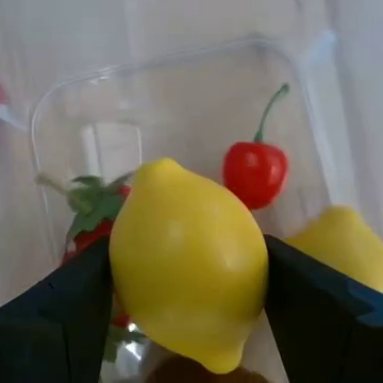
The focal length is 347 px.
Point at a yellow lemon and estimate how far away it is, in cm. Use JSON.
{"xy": [188, 264], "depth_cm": 8.0}
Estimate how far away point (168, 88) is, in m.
0.143
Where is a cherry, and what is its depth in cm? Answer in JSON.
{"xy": [254, 175], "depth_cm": 11.9}
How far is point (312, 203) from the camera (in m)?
0.138
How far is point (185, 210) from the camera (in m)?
0.084
